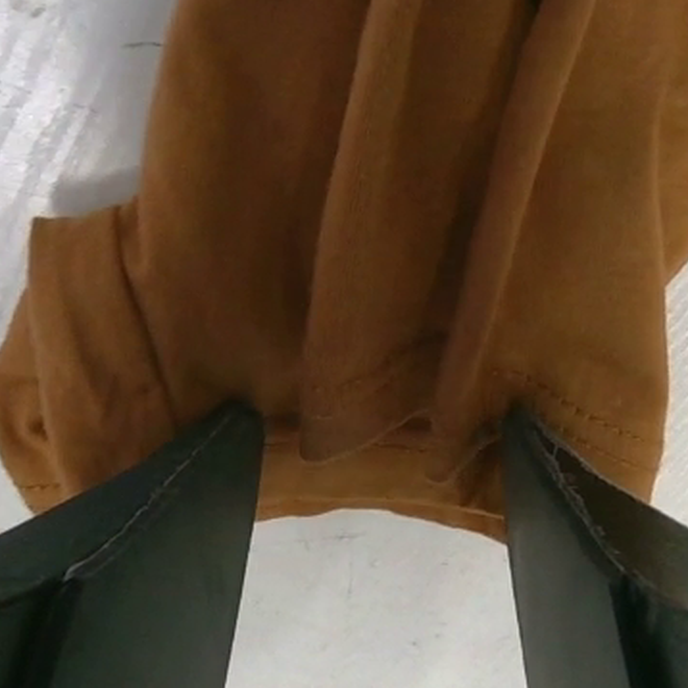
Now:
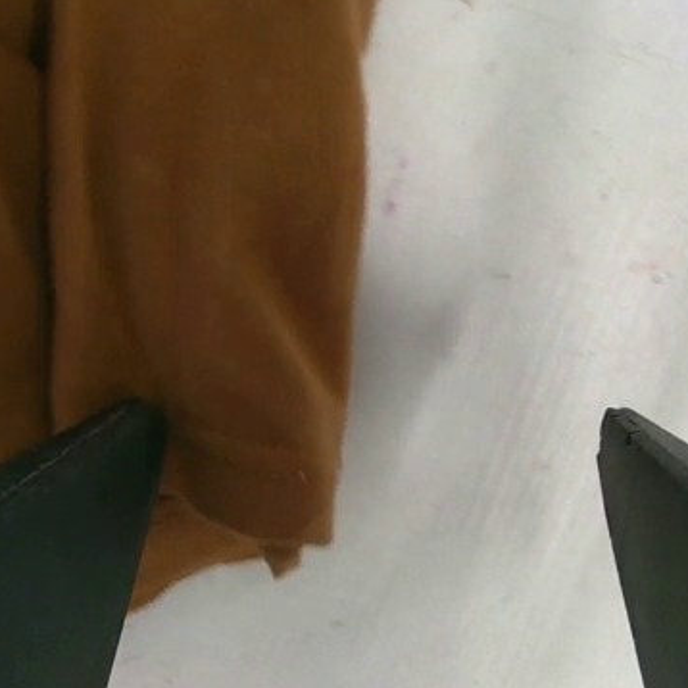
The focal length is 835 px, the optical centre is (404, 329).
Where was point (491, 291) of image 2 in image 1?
out of view
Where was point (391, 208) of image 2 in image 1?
out of view
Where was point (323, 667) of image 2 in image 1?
[507, 591]
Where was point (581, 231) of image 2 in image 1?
out of view
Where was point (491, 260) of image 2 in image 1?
out of view
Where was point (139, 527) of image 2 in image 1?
on the gripper
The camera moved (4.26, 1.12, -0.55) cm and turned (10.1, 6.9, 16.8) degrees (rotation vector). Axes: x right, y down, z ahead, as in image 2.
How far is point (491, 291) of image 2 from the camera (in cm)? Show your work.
Same point in image 1: out of view, so can't triangulate
Estimated depth ≈ 18.5 cm
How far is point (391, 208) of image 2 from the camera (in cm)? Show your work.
Same point in image 1: out of view, so can't triangulate
Estimated depth ≈ 17.1 cm
